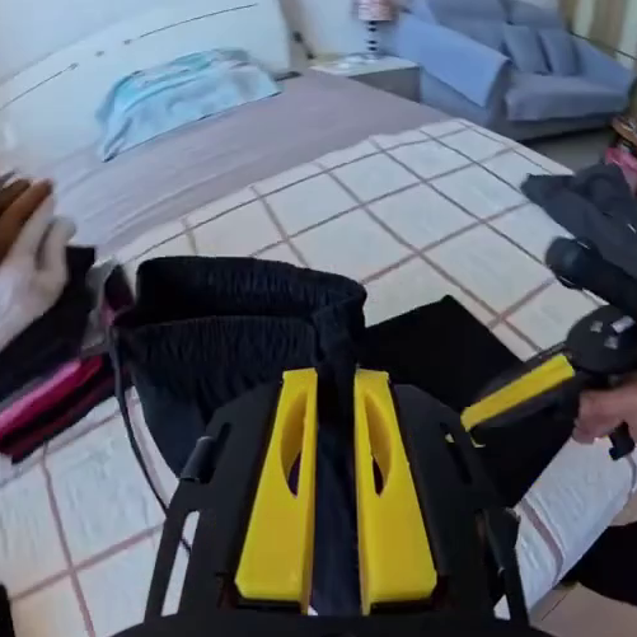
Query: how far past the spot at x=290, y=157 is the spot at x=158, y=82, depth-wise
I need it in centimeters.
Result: approx. 44 cm
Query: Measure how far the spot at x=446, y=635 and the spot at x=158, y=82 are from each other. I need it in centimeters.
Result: approx. 197 cm
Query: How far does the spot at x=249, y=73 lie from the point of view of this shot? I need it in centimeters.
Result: approx. 151 cm
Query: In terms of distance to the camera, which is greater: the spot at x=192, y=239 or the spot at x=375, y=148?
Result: the spot at x=375, y=148
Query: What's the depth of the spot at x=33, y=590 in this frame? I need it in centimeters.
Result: approx. 31 cm
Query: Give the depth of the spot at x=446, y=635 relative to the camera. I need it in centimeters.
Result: approx. 4 cm
